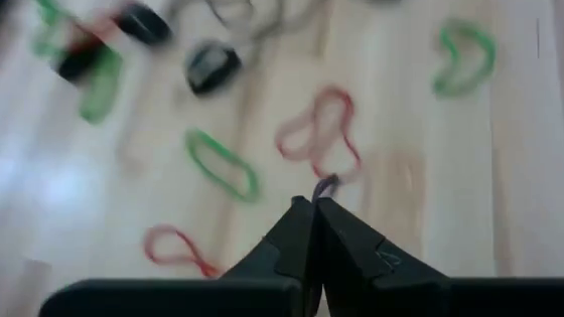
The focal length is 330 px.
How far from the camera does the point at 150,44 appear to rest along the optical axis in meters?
0.32

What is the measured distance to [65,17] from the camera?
37.2 centimetres

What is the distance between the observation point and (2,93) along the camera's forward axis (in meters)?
0.35

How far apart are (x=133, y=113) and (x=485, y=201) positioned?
298 millimetres

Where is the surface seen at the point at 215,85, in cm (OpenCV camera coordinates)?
(-5.9, -6.5, 28.8)

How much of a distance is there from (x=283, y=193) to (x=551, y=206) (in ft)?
0.58

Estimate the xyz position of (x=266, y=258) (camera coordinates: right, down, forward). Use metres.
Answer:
(-0.003, 0.020, 0.067)

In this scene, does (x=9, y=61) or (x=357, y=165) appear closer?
(x=357, y=165)

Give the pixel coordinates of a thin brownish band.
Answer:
(324, 183)

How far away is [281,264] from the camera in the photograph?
6.4 centimetres

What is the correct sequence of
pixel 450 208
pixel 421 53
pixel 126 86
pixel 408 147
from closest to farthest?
pixel 450 208 < pixel 408 147 < pixel 421 53 < pixel 126 86

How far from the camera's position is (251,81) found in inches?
11.43

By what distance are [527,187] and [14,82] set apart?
0.49 metres

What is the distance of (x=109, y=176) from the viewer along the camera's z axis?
285 mm

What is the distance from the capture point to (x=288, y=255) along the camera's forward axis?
67mm

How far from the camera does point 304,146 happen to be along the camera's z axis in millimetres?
258

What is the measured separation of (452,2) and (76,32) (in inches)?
15.13

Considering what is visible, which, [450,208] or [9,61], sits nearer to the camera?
[450,208]
